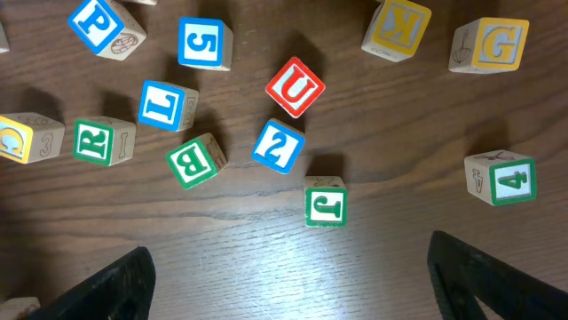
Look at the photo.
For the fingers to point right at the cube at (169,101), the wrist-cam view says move up.
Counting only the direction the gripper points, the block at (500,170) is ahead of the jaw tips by 0.105 m.
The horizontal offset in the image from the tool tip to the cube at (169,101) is 0.079 m left.
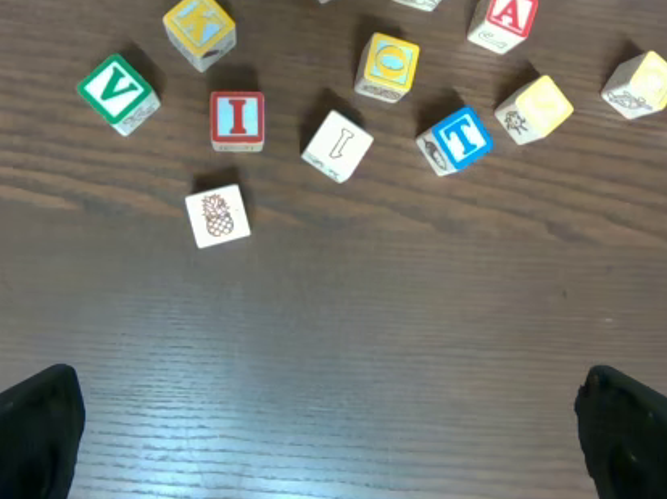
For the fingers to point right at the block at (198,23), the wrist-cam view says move up.
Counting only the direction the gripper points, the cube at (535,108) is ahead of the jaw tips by 0.252 m.
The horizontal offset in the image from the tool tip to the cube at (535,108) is 0.131 m right.
